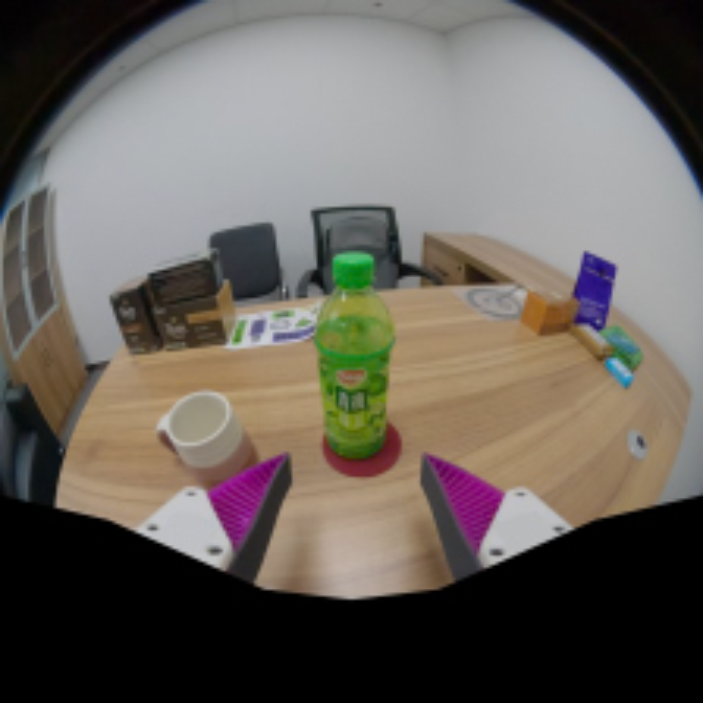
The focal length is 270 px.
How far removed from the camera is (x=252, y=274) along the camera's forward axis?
4.235ft

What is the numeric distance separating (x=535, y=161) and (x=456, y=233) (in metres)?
0.677

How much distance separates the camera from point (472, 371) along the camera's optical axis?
39.6 cm

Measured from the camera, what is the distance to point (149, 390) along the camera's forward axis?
36.5 centimetres

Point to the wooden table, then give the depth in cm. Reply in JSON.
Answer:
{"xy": [472, 393], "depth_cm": 35.7}

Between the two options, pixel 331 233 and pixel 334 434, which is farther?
pixel 331 233

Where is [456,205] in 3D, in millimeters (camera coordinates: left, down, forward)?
(-700, -979, 1578)

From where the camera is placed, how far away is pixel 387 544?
198 millimetres

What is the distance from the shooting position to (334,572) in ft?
0.573

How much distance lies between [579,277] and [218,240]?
4.905 ft

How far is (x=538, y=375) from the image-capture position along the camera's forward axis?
1.246 feet

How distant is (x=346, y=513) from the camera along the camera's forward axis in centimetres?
22.8

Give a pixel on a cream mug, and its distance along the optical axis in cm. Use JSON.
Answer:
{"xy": [205, 428], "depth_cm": 27.0}

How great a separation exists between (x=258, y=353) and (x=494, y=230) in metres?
1.515

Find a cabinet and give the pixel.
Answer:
(32, 290)

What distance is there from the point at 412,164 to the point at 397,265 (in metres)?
0.781

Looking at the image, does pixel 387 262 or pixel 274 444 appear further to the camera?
pixel 387 262

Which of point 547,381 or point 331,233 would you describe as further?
point 331,233

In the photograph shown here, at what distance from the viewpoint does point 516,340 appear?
468mm

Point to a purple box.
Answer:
(594,290)

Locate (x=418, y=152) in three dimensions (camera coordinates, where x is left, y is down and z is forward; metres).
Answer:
(-0.409, -1.232, 1.339)

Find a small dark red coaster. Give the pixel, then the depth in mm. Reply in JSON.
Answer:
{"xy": [356, 459], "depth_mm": 277}
